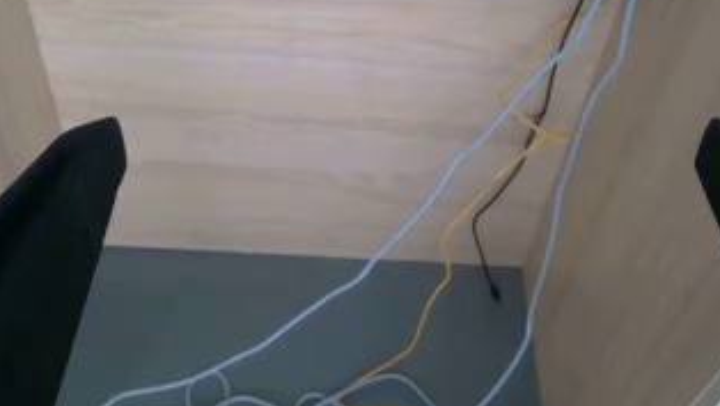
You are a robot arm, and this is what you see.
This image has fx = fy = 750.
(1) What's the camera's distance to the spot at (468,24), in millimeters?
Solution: In this image, the depth of the spot at (468,24) is roughly 970 mm.
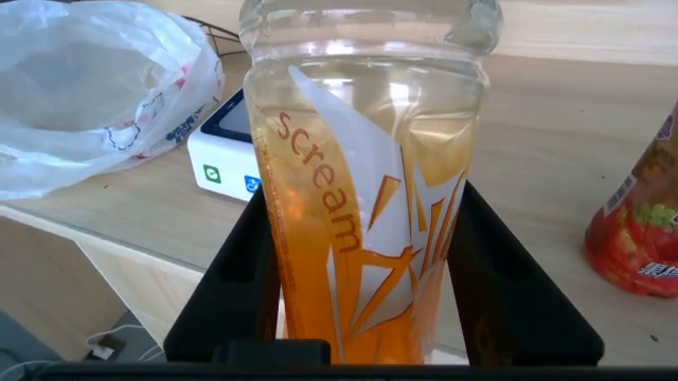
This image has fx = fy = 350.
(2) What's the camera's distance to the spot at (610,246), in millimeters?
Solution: In this image, the depth of the spot at (610,246) is roughly 224 mm.
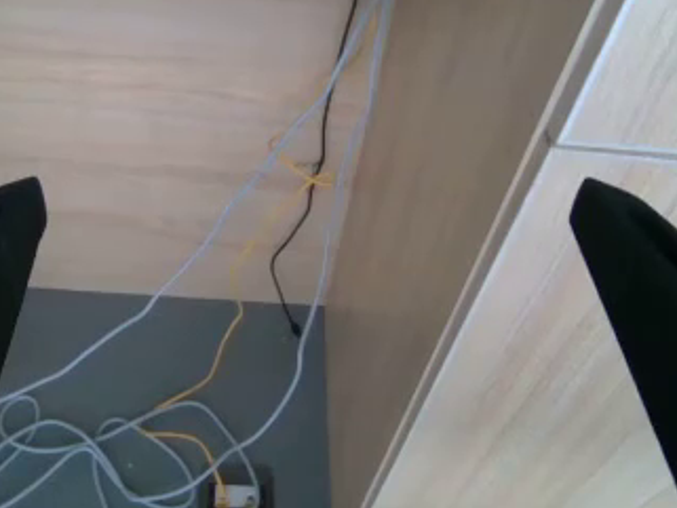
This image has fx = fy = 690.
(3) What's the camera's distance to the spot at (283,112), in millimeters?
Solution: In this image, the depth of the spot at (283,112) is roughly 1005 mm.
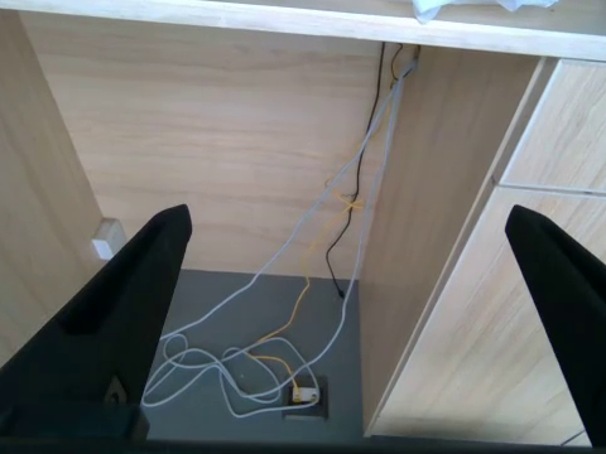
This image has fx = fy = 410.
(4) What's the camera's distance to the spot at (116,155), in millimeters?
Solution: In this image, the depth of the spot at (116,155) is roughly 1051 mm.
